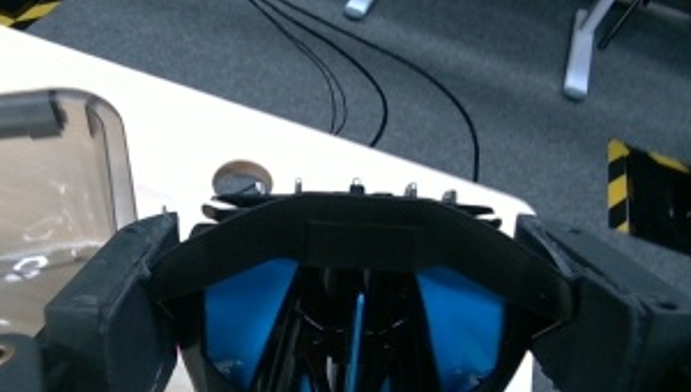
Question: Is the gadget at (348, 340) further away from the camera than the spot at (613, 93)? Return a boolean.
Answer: false

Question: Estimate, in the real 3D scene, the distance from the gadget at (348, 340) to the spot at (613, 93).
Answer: They're about 1.86 metres apart.

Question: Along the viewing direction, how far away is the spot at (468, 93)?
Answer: Close to 1.57 metres.

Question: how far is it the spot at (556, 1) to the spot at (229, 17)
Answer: Estimated: 1.26 metres.

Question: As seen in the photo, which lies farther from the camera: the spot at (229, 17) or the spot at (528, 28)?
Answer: The spot at (528, 28) sits farther back.

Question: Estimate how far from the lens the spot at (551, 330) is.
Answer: Roughly 0.08 metres from the viewpoint.

